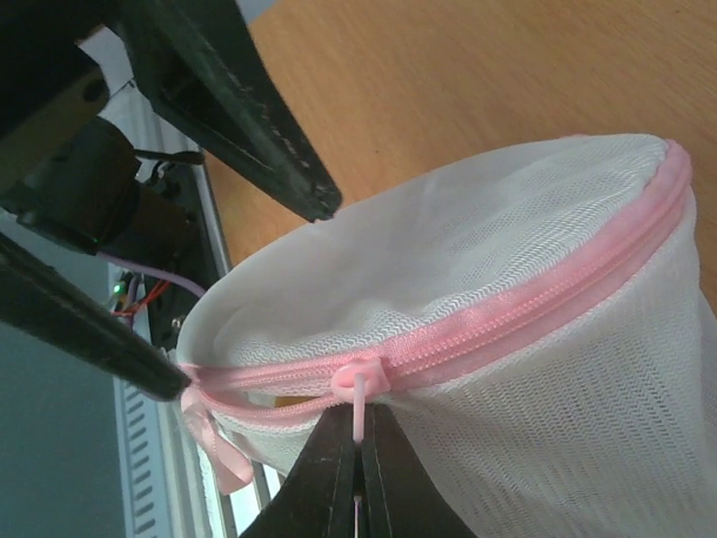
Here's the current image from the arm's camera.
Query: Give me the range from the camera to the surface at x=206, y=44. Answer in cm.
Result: 9.5 centimeters
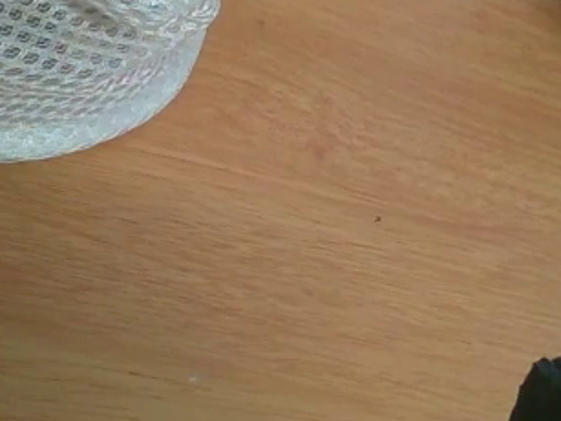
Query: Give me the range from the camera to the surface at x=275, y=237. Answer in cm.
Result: 23.7 centimeters
